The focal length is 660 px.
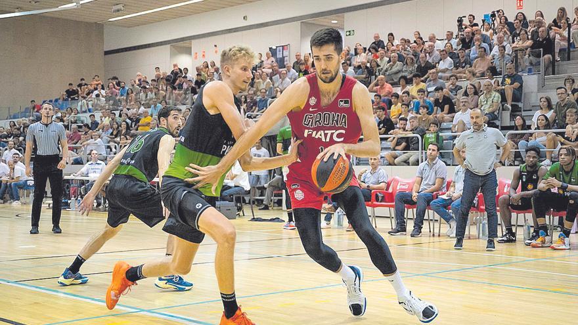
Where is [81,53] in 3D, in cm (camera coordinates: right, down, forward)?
(-1020, -535, 3222)

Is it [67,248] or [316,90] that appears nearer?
[316,90]

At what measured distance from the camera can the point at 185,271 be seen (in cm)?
432

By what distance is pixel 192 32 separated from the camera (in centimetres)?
2867

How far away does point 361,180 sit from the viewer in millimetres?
12266

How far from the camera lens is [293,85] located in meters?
4.34

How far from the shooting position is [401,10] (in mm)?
22266

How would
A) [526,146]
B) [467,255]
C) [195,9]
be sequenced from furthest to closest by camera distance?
[195,9] → [526,146] → [467,255]

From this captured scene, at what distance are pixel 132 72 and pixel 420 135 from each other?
846 inches

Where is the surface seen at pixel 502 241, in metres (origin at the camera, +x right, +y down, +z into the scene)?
(3.11, 1.15, 9.58)

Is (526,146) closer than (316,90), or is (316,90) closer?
(316,90)

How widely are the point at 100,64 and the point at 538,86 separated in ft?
78.9

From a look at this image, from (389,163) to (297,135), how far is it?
391 inches

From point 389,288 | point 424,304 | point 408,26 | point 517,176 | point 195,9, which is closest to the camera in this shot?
point 424,304

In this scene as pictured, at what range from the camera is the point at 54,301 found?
4.96 m

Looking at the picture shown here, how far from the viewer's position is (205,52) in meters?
28.4

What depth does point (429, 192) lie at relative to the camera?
10.9 m

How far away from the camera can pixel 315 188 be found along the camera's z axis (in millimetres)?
4449

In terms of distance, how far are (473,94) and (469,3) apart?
24.1 ft

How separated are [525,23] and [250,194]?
8.01 meters

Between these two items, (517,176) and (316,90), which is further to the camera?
(517,176)

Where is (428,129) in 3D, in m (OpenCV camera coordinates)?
(3.01, -0.71, 14.16)

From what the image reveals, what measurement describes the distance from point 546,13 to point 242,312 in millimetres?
17517
